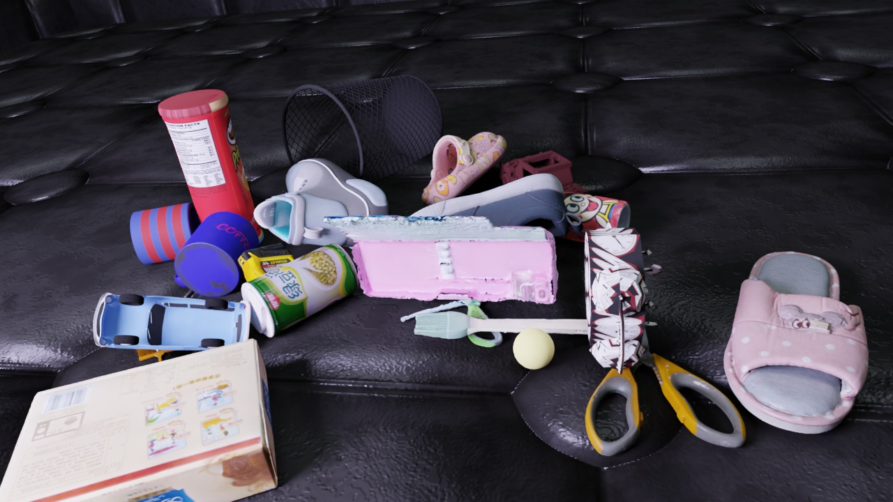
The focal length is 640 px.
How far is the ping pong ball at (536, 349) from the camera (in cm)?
62.9
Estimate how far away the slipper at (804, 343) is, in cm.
61.8
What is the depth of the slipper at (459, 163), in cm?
98.3
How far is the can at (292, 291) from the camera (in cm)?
74.2
